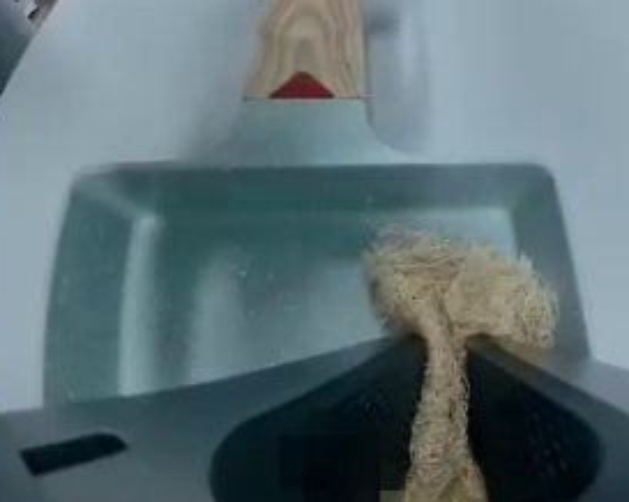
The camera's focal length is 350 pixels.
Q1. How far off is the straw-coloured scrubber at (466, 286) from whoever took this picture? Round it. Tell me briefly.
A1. Approximately 0.09 m.

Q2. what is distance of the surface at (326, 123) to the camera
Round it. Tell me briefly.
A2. Roughly 0.10 m from the viewpoint.

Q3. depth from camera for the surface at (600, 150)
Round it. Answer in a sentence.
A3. I'd estimate 0.11 m.

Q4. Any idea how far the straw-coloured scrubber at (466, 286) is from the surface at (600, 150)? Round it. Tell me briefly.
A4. Just about 0.10 m.

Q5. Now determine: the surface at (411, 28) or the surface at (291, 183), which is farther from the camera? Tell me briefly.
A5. Farther: the surface at (411, 28)

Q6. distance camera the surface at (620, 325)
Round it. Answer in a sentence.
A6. The depth is 0.10 m.

